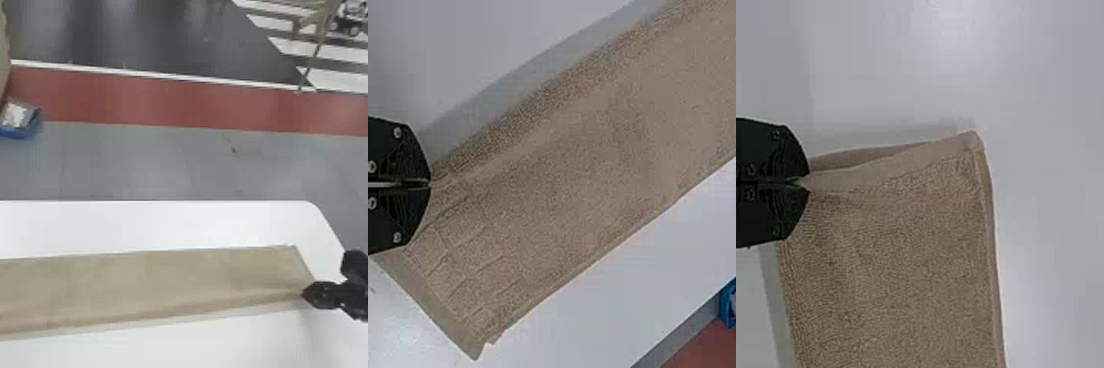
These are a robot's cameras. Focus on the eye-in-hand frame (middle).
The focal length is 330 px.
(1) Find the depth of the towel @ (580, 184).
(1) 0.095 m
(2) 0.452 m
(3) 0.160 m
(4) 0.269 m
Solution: 4
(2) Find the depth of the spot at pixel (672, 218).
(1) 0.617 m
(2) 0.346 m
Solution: 2
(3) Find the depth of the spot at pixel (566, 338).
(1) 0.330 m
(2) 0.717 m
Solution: 1
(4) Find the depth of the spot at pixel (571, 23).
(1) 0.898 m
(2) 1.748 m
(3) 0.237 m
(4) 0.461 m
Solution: 3
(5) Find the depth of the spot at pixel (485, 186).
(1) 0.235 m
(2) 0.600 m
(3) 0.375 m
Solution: 1
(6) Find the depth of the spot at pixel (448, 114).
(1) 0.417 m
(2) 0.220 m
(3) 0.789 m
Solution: 2
